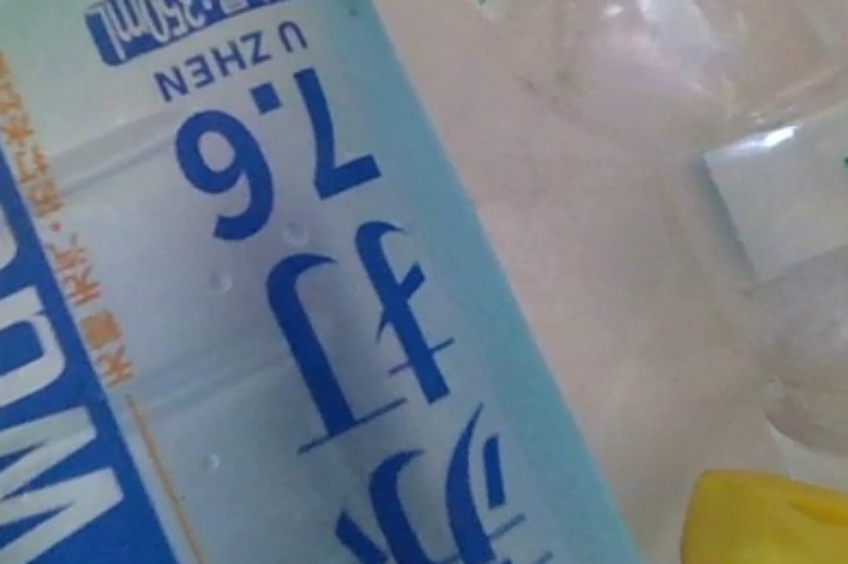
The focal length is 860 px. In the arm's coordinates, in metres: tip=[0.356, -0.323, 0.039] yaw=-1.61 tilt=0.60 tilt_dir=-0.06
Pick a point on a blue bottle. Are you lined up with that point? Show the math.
Blue bottle: pixel (212, 332)
Spot straight below the gripper: (314, 517)
Offset right in the image ≈ -0.007 m
Offset up in the image ≈ 0.020 m
Image right, in the arm's axes = (cos(yaw), sin(yaw)) = (cos(-1.61), sin(-1.61)) = (-0.039, -0.999)
Image up, in the arm's axes = (-sin(yaw), cos(yaw)) = (0.999, -0.039)
Move = offset right · image right + offset up · image up = -0.007 · (-0.039, -0.999) + 0.020 · (0.999, -0.039) = (0.020, 0.006) m
Target = tip + move = (0.356, -0.323) + (0.020, 0.006) = (0.376, -0.317) m
Distance to move = √(0.020² + 0.006²) = 0.021 m
Lined up (within 0.02 m)? 0.021 ≥ 0.02, so no
